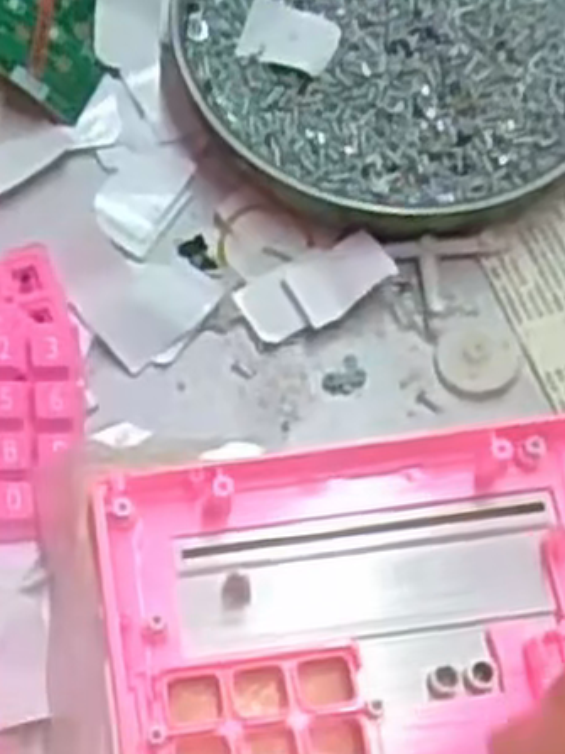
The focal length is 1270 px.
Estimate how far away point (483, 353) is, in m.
0.357
